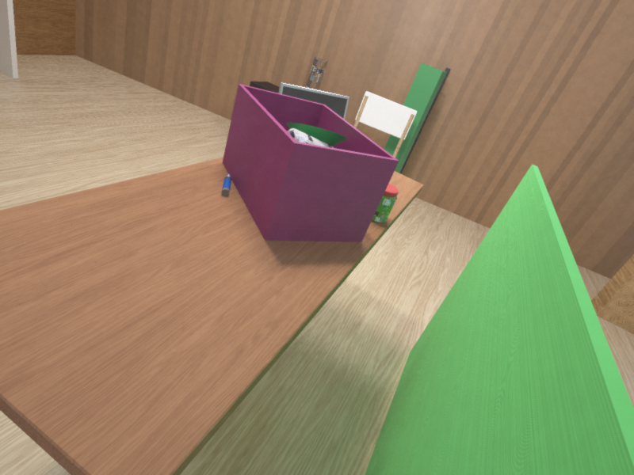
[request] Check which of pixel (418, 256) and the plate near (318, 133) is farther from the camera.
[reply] pixel (418, 256)
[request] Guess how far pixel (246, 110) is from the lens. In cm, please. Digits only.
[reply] 90.2
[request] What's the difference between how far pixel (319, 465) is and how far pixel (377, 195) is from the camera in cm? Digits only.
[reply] 36.7
